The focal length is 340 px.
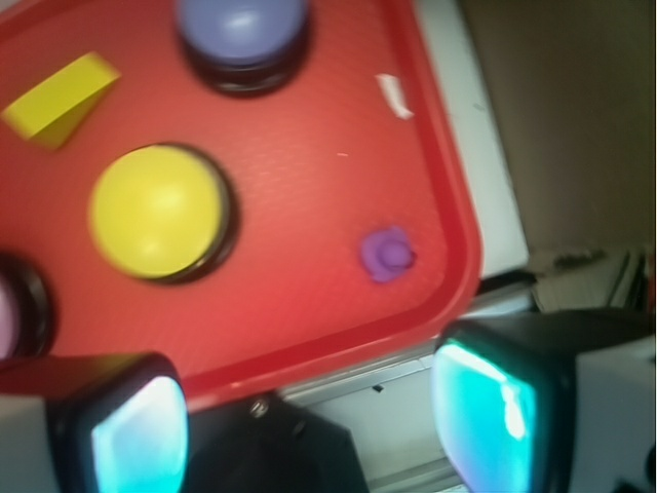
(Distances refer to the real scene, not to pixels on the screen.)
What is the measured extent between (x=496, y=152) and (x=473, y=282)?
0.098m

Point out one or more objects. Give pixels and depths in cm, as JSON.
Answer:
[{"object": "duck", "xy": [388, 255], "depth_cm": 20.4}]

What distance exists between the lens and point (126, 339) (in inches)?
8.62

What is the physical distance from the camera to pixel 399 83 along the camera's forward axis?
8.97 inches

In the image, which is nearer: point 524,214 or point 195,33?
point 195,33

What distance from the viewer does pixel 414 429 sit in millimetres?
235

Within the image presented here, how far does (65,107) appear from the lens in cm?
20.0

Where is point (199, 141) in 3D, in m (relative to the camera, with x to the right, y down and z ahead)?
(-0.074, -0.073, 0.221)

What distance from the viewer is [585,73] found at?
0.523 ft

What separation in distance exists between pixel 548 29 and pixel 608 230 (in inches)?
4.59

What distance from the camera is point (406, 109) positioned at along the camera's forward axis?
22.8cm

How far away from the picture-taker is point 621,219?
164mm

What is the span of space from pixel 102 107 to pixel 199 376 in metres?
0.191

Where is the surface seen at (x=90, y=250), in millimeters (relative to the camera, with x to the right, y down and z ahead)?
(-146, -1, 217)

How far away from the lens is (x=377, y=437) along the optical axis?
0.234 meters

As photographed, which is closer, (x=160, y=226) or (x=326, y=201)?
(x=160, y=226)

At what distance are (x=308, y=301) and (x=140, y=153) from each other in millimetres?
135
